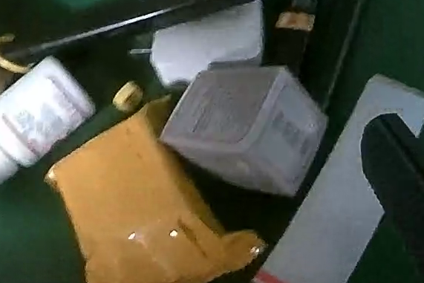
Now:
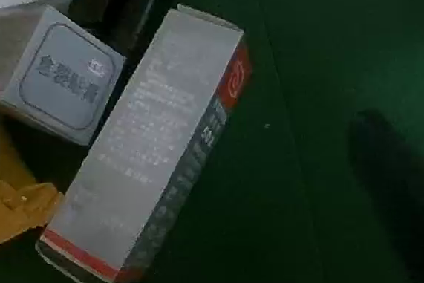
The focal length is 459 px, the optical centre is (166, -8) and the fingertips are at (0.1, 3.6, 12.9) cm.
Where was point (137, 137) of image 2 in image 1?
[351, 188]
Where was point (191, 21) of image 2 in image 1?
[390, 90]
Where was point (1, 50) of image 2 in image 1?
[221, 104]
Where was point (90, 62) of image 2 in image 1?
[307, 121]
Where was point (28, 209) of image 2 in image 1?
[229, 256]
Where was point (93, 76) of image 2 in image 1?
[307, 132]
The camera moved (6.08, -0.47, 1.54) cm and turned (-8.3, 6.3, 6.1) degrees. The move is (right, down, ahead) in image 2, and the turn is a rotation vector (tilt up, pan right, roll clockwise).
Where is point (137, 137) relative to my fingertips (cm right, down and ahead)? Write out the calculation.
Match in image 1: (351, 188)
Lens distortion: too large to triangulate
Estimated depth ~ 13.5 cm
Right of the camera = (x - centre x) * depth / focal length = (137 - 166) * 13.5 / 459 = -0.9 cm
Down from the camera = (y - centre y) * depth / focal length = (137 - (-8)) * 13.5 / 459 = 4.3 cm
Offset = (right, down, depth) - fingertips = (-0.9, 4.3, 13.5) - (0.1, 3.6, 12.9) = (-1.0, 0.7, 0.6) cm
Is that point where the fingertips would close? yes
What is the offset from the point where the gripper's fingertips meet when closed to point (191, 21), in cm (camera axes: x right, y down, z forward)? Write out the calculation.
Match in image 1: (390, 90)
Lens distortion: too large to triangulate
Estimated depth ~ 15.4 cm
Right of the camera = (x - centre x) * depth / focal length = (191 - 166) * 15.4 / 459 = 0.8 cm
Down from the camera = (y - centre y) * depth / focal length = (21 - (-8)) * 15.4 / 459 = 1.0 cm
Offset = (right, down, depth) - fingertips = (0.8, 1.0, 15.4) - (0.1, 3.6, 12.9) = (0.7, -2.6, 2.5) cm
Is that point where the fingertips would close? no
